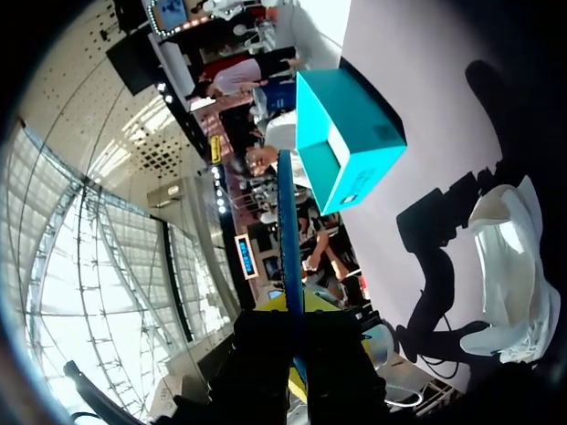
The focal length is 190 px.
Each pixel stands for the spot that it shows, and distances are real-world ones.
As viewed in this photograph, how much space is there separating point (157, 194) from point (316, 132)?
6469 mm

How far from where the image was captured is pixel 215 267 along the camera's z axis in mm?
6452

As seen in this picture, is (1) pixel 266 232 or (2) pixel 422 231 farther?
(1) pixel 266 232

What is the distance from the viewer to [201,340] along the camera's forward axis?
177.87 inches

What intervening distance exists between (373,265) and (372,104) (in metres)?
0.56

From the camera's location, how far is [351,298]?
7.177 ft

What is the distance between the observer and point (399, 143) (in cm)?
31.6

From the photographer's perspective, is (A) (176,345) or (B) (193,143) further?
(B) (193,143)

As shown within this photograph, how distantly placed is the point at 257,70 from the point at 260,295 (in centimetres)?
683.8

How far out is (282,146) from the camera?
120.3 cm

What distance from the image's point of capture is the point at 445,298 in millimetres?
277

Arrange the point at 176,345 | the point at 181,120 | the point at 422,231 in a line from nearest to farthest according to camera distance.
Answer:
1. the point at 422,231
2. the point at 176,345
3. the point at 181,120

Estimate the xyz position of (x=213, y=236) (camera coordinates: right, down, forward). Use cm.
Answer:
(-253.4, 84.5, 655.3)

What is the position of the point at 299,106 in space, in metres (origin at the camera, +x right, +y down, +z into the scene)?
(0.041, -0.321, 0.515)

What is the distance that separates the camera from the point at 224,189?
6.56 meters

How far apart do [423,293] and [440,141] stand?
368mm

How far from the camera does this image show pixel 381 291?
24.71 inches

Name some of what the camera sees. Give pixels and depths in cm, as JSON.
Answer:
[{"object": "thin insole", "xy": [289, 225], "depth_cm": 9.1}]
